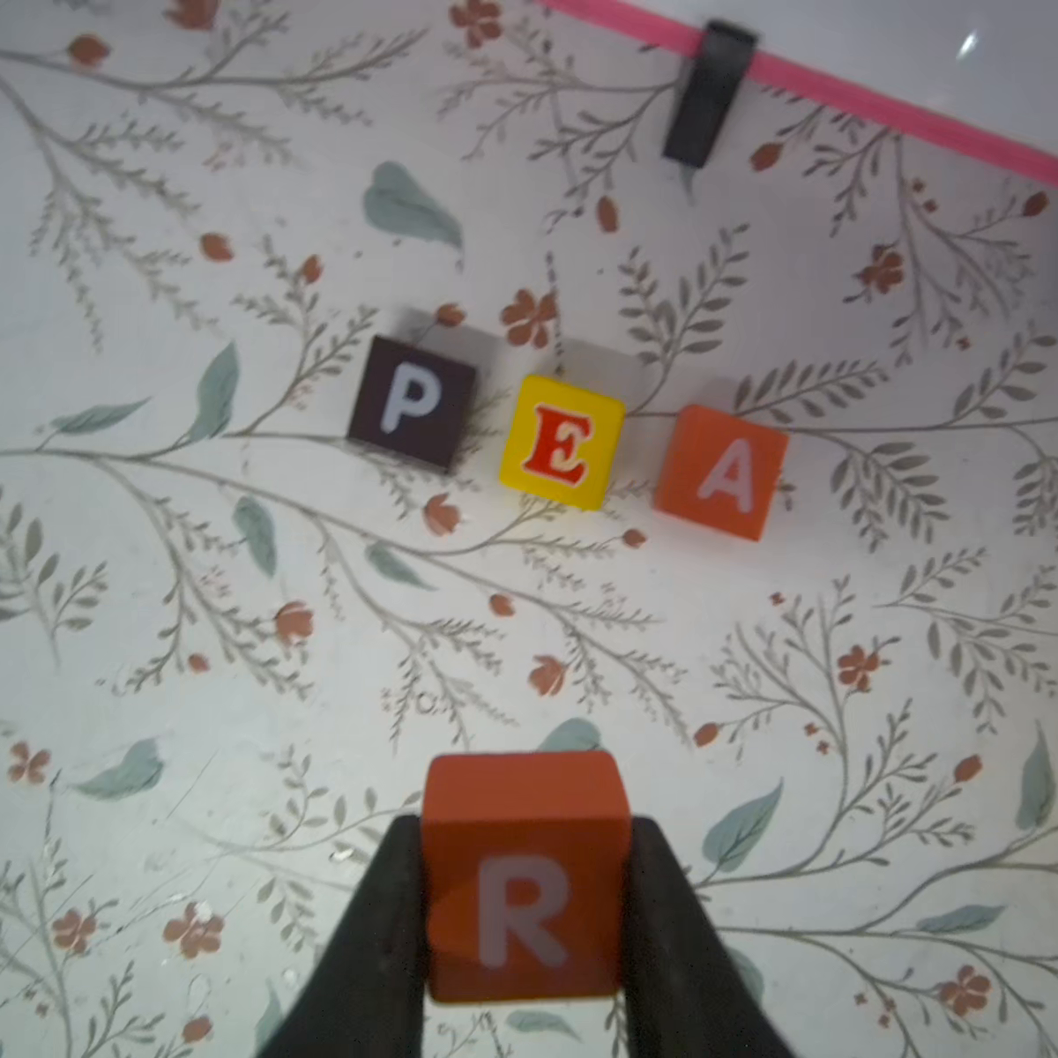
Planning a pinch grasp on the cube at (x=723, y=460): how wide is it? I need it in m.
0.032 metres
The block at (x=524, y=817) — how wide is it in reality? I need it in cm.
2.8 centimetres
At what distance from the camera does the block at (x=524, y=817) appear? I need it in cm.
8.1 centimetres
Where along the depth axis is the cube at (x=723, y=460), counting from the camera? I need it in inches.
6.5 inches
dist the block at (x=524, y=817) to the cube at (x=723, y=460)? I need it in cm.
11.5 centimetres
